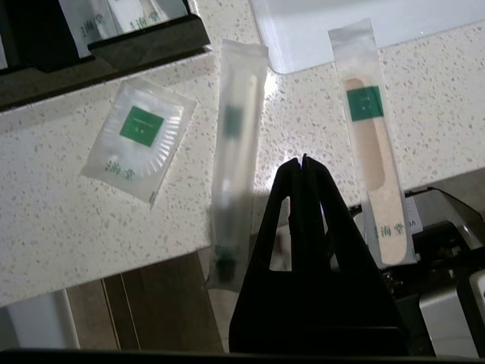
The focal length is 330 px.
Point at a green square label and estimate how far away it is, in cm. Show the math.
Position in the image: (142, 124)
Opposite edges: (125, 119), (157, 133)
Span in pixels = √((157 - 125)² + (133 - 119)²) = 35 px
Physical span ≈ 2.9 cm
Distance from the camera = focal length · physical span / span in pixels = 330 · 2.9 / 35 = 27.3 cm
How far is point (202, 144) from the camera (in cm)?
29.1
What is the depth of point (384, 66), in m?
0.297
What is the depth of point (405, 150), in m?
0.292
